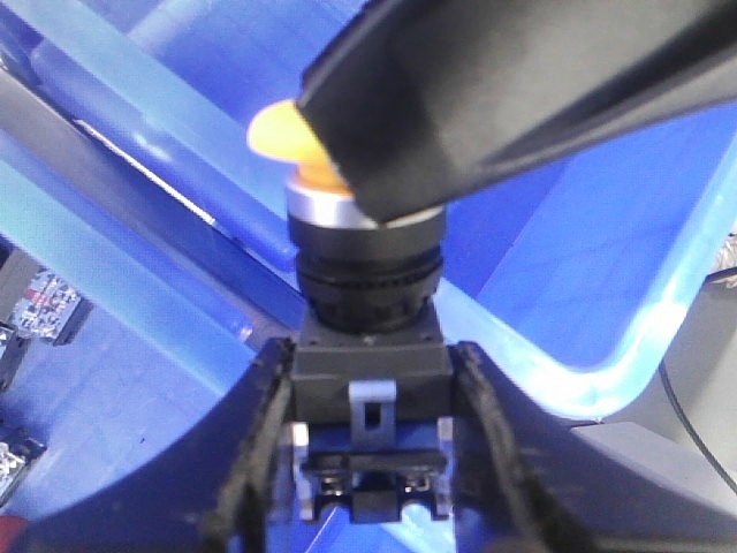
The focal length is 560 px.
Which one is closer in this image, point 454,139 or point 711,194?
point 454,139

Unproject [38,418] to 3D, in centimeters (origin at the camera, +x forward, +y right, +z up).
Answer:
(28.6, -16.6, -8.4)

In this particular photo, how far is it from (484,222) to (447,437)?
27.1 cm

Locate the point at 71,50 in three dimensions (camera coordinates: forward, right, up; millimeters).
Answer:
(166, -87, 59)

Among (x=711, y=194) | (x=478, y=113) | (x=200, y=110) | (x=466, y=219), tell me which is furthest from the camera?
(x=466, y=219)

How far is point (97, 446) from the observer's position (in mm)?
290

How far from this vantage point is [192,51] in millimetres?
337

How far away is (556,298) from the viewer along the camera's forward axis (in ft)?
0.81

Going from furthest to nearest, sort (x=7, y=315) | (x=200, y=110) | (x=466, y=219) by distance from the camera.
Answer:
1. (x=466, y=219)
2. (x=7, y=315)
3. (x=200, y=110)

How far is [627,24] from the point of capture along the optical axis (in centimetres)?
6.8

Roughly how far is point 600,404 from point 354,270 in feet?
0.38

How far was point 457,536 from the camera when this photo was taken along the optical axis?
0.10m

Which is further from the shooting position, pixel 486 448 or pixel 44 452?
pixel 44 452

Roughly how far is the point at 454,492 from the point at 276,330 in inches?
8.54

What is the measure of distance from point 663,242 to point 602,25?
152mm

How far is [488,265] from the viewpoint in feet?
1.17

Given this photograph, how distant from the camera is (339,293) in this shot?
0.317ft

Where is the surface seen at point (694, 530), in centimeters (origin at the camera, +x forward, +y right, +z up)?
(5.4, 3.1, -2.7)

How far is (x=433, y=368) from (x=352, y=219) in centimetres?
2.9

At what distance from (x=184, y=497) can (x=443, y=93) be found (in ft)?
0.18

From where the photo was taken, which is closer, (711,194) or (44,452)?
(711,194)

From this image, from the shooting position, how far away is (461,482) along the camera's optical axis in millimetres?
97

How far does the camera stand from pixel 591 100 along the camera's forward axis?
0.07 metres
